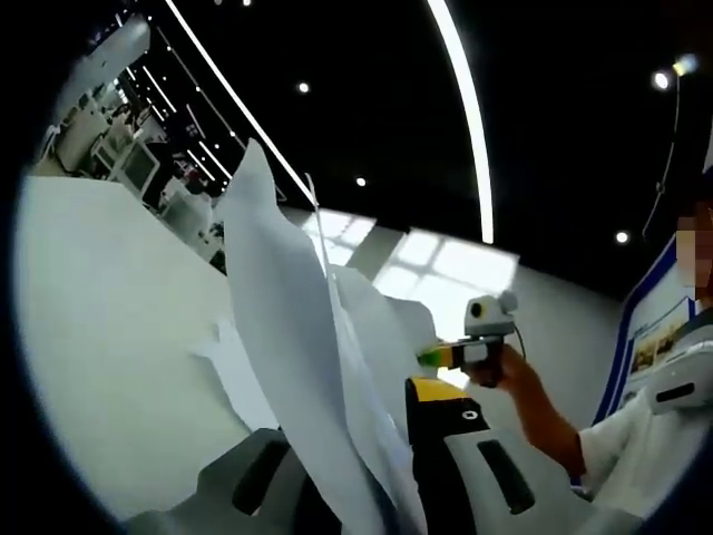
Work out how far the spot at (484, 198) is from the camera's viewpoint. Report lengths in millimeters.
2114

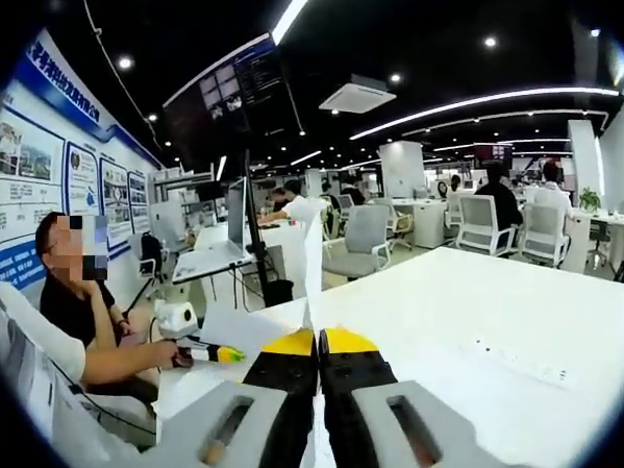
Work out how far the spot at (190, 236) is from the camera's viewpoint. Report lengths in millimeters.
3912

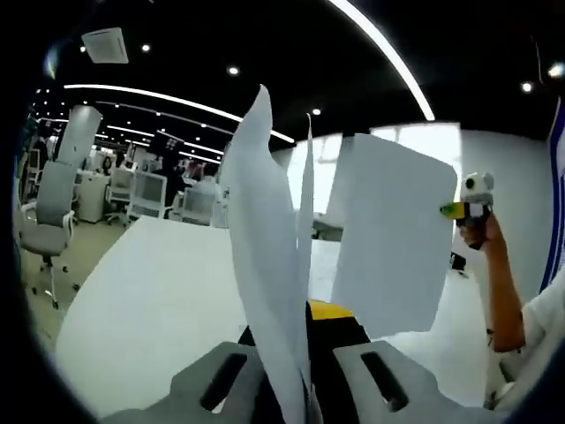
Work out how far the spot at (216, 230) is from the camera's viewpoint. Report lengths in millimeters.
891

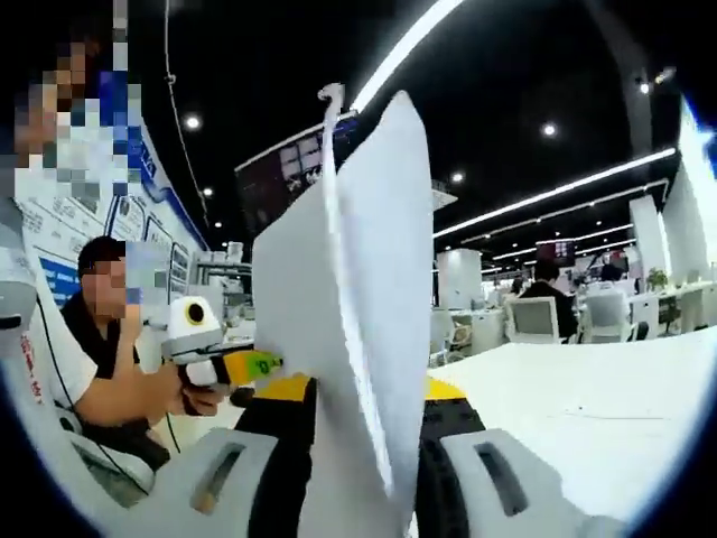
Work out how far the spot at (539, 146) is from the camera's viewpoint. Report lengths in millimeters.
2272

